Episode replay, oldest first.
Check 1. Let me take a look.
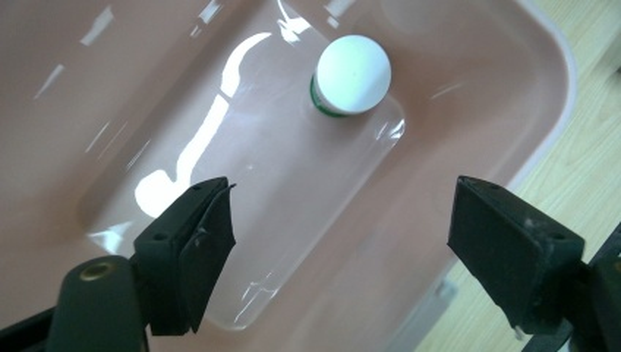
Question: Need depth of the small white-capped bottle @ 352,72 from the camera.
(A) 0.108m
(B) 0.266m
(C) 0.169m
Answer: C

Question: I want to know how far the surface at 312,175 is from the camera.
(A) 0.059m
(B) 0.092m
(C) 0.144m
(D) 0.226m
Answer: D

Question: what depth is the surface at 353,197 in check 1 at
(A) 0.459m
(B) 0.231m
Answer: B

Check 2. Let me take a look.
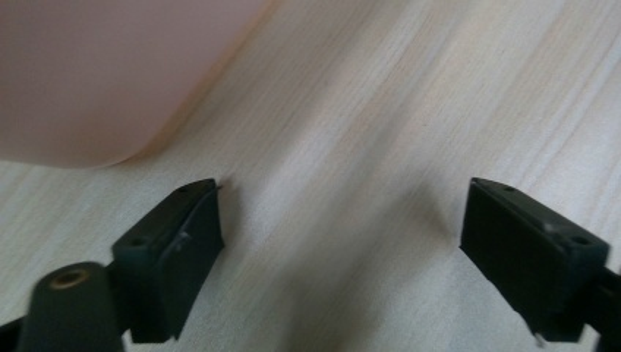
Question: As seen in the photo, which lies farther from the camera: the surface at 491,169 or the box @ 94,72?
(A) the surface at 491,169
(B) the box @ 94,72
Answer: A

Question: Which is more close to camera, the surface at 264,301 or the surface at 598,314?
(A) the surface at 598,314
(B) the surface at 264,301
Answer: A

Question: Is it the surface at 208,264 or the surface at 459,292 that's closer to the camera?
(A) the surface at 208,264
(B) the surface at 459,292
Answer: A

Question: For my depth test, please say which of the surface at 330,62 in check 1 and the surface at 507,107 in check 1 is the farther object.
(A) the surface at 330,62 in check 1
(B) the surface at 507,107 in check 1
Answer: A

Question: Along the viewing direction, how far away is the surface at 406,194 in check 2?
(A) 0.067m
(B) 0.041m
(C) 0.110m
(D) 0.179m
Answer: C

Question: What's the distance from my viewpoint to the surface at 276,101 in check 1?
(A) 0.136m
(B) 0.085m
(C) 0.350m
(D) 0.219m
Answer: D

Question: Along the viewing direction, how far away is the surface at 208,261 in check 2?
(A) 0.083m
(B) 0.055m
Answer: A

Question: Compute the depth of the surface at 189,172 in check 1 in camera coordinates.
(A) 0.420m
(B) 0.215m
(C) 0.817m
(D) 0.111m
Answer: B

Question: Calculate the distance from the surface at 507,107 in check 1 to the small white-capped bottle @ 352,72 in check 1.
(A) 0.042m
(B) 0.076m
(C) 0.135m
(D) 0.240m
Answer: B

